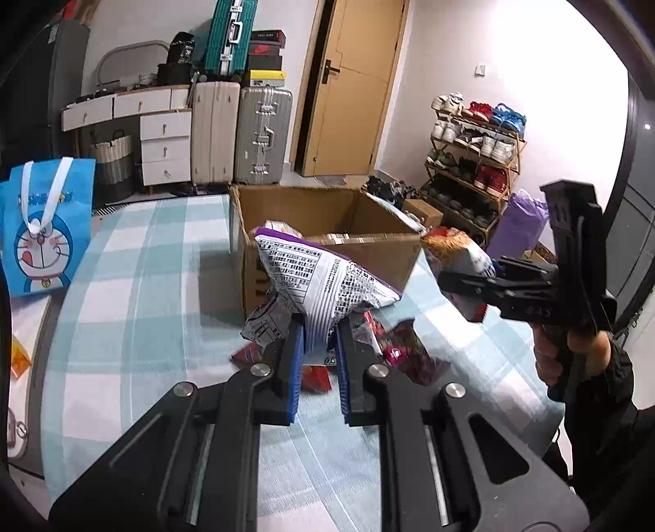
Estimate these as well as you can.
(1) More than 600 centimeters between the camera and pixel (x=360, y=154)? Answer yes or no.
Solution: no
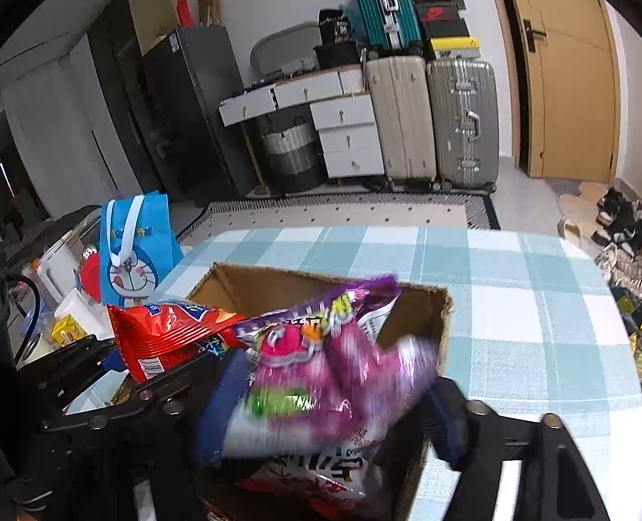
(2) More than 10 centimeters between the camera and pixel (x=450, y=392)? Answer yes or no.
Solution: no
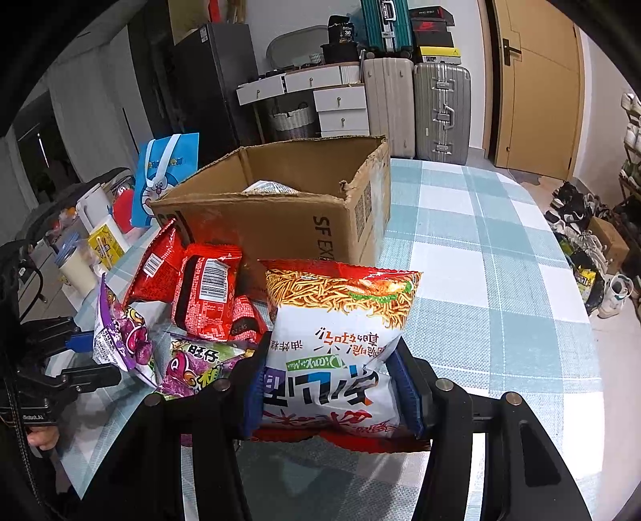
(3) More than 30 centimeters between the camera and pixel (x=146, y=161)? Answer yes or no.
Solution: yes
